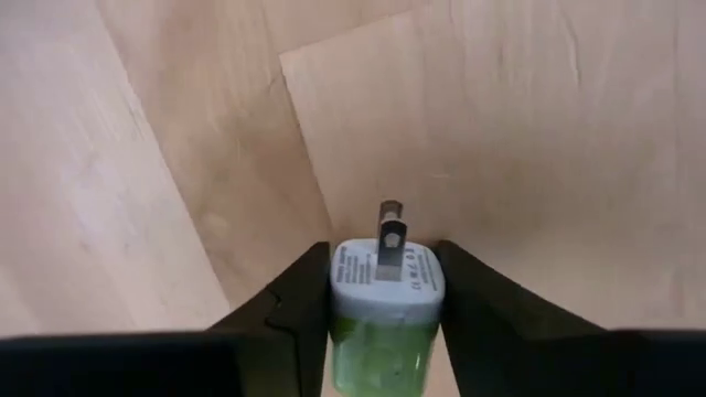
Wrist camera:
range the point at x=27, y=292 to the green charger at pixel x=384, y=314 - 163 mm
camera-to-green charger at pixel x=384, y=314 distance - 79 mm
est. distance the point at x=372, y=73 to the point at x=98, y=233 - 117 mm
